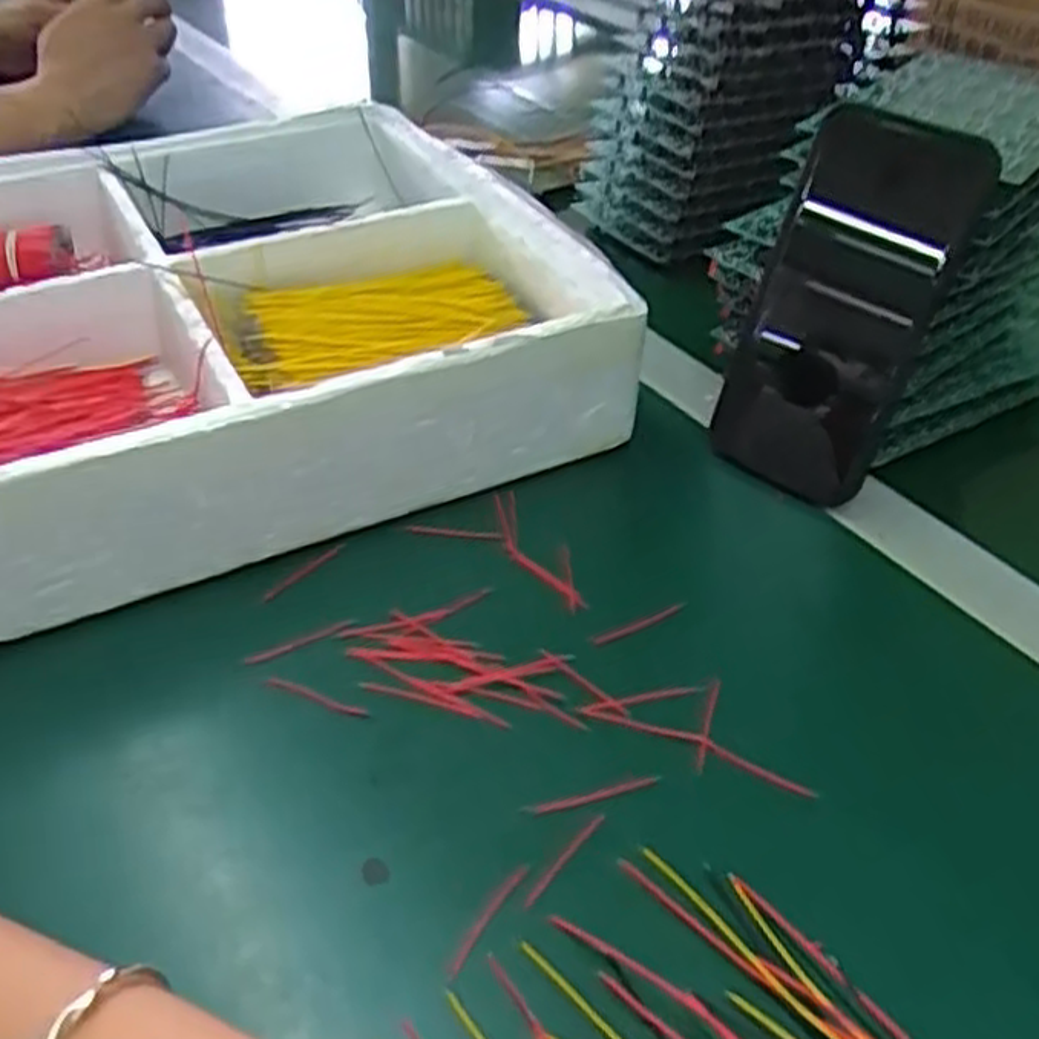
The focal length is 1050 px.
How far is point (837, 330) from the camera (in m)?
0.464
